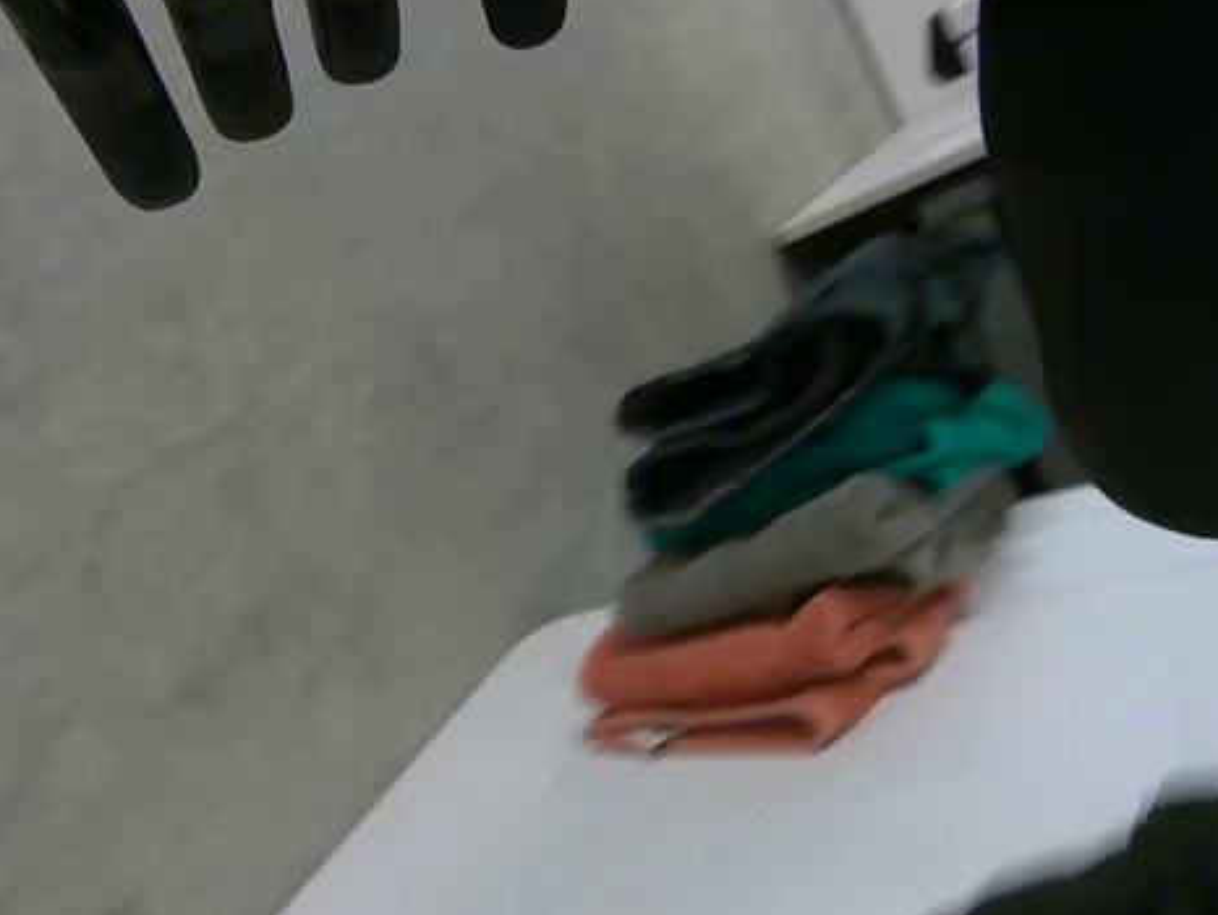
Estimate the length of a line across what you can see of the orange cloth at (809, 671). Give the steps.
Real size ≈ 20.7 cm
Endpoints: (607, 708), (941, 647)
Apparent size = √((941 - 607)² + (708 - 647)²) = 340 px
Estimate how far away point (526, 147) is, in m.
1.215
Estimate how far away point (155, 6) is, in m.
0.834
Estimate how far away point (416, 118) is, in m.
1.065
